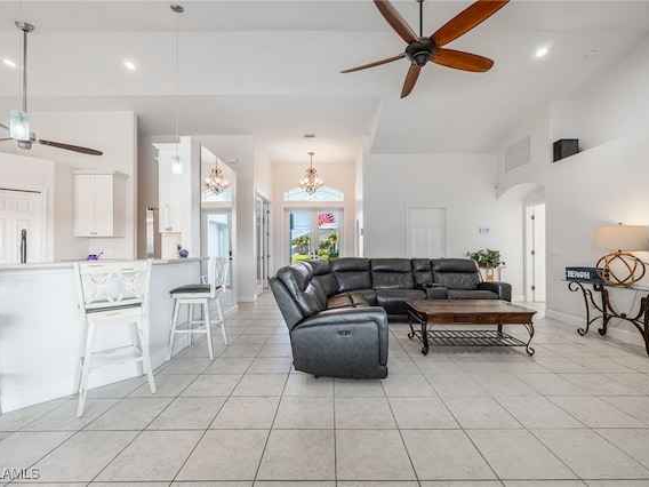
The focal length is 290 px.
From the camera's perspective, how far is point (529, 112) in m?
5.18

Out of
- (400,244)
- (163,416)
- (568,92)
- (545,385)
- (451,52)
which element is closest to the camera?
(163,416)

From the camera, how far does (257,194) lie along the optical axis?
22.4 feet

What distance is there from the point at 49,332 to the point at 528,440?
348 cm

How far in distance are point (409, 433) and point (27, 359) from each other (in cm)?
281

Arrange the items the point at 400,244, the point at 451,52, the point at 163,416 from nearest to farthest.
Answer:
the point at 163,416 < the point at 451,52 < the point at 400,244

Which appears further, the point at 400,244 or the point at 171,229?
the point at 400,244

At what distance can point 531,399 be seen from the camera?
221cm

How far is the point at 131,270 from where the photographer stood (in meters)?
2.31

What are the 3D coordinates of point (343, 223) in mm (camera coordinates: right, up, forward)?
(580, 616, 8779)

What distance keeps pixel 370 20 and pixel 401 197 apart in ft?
11.6

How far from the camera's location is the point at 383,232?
6.44 meters

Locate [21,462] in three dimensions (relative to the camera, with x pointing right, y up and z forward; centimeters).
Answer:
(-169, -122, 160)

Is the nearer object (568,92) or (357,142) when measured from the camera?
(568,92)

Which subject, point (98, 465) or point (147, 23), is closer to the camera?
point (98, 465)

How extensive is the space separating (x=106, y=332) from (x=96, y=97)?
424cm

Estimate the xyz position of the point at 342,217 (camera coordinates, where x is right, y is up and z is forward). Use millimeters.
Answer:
(546, 793, 8795)

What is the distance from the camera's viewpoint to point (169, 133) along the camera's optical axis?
597cm

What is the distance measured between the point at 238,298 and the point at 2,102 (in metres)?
5.26

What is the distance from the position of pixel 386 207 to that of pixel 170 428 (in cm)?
555

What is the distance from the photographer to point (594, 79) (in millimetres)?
4280

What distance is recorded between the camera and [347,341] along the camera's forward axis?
2.43 m

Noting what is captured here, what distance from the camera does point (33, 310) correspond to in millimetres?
2195
